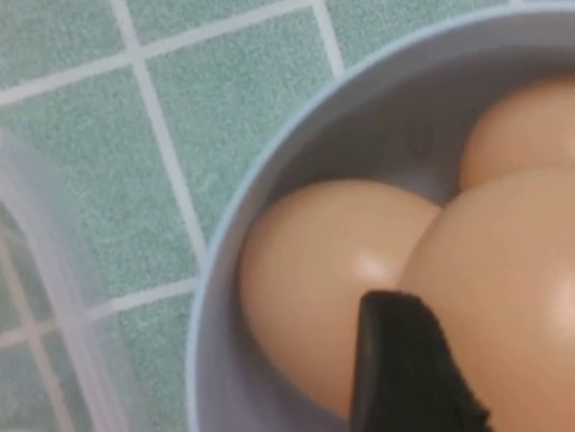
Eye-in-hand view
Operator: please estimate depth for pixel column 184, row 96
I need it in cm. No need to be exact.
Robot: Approximately 18 centimeters
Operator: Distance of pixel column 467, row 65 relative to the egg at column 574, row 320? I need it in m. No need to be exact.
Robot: Approximately 0.06 meters
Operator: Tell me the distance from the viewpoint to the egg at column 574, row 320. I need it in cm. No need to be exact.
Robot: Approximately 12 centimeters
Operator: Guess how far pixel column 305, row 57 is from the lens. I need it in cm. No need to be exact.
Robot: Approximately 18 centimeters
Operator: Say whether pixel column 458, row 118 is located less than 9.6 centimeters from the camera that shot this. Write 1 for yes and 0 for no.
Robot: 0
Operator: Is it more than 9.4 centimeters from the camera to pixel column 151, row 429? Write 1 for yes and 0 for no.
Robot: 1
